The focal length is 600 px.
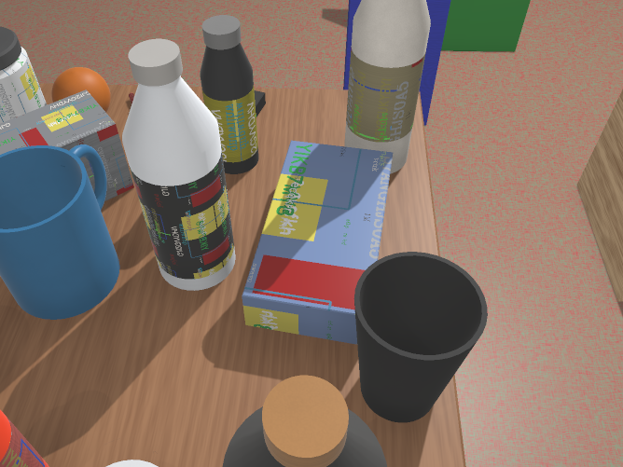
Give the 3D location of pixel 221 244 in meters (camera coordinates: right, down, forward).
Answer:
(-0.068, 0.008, 0.447)

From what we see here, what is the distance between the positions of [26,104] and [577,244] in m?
1.482

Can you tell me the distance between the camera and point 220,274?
1.536 ft

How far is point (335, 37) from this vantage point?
233.4 cm

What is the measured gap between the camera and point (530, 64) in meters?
2.212

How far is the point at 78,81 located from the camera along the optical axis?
563mm

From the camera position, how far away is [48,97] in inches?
25.01

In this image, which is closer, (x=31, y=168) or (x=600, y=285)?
(x=31, y=168)

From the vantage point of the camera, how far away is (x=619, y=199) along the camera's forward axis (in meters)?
1.540

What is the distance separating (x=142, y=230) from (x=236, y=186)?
9.5 cm

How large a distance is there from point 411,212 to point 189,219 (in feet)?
0.685

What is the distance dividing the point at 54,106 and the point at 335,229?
265 mm

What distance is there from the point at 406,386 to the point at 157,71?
23.1cm

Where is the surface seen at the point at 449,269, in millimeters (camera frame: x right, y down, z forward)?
(81, 22, 360)

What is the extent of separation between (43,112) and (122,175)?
8.4 centimetres

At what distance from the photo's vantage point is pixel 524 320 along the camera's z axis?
1489 millimetres

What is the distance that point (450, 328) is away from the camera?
0.380 meters

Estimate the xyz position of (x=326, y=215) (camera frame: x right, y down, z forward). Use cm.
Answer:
(1.2, -1.4, 47.0)

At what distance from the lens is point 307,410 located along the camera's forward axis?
0.683 ft
